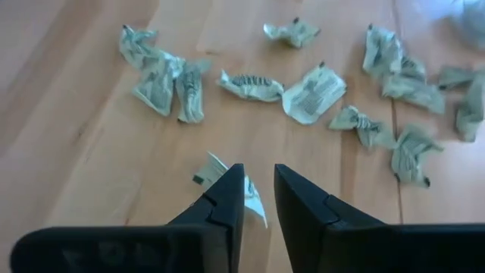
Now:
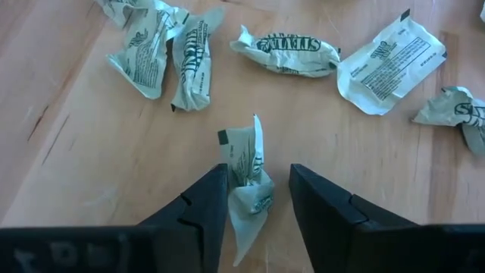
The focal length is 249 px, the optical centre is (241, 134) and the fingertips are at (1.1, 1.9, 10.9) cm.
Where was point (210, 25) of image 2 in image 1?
[202, 69]
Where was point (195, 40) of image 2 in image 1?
[192, 78]
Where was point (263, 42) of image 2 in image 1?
[235, 79]
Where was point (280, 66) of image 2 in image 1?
[247, 95]
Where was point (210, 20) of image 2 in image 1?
[201, 66]
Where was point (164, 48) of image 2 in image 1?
[171, 83]
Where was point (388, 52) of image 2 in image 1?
[312, 87]
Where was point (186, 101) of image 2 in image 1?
[188, 117]
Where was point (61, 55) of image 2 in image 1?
[95, 87]
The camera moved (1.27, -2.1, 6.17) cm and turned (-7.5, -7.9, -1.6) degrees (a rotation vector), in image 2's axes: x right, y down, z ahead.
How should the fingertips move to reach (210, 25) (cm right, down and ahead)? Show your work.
Same point in image 1: (202, 69)
Lens distortion: small
Corrected for the turn = (202, 69) rotated by (7.5, 7.9, 1.6) degrees = (238, 33)
Disparity in x = 238 - 210 = 28 px
Pixels from centre = 238 - 241 = -3 px
Depth = (focal length * move right - pixels from centre * move ahead) / disparity = (249 * 1.27 - (-3) * 6.17) / 28 = (316.23 - (-18.51)) / 28 = 334.74 / 28 = 12.0 cm
Right of the camera = (x - centre x) * depth / focal length = (210 - 241) * 12.0 / 249 = -1.5 cm
Down from the camera = (y - centre y) * depth / focal length = (25 - 134) * 12.0 / 249 = -5.3 cm
Offset = (right, down, depth) - fingertips = (-1.5, -5.3, 12.0) - (1.1, 1.9, 10.9) = (-2.6, -7.2, 1.1) cm
Between the fingers? no
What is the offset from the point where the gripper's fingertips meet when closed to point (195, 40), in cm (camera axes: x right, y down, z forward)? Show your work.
Same point in image 1: (192, 78)
Lens distortion: small
Corrected for the turn = (192, 78) rotated by (7.5, 7.9, 1.6) degrees = (228, 43)
Disparity in x = 228 - 195 = 33 px
Pixels from centre = 228 - 241 = -13 px
Depth = (focal length * move right - pixels from centre * move ahead) / disparity = (249 * 1.27 - (-13) * 6.17) / 33 = (316.23 - (-80.21)) / 33 = 396.44 / 33 = 12.0 cm
Right of the camera = (x - centre x) * depth / focal length = (195 - 241) * 12.0 / 249 = -2.2 cm
Down from the camera = (y - centre y) * depth / focal length = (40 - 134) * 12.0 / 249 = -4.5 cm
Offset = (right, down, depth) - fingertips = (-2.2, -4.5, 12.0) - (1.1, 1.9, 10.9) = (-3.3, -6.4, 1.1) cm
Between the fingers? no
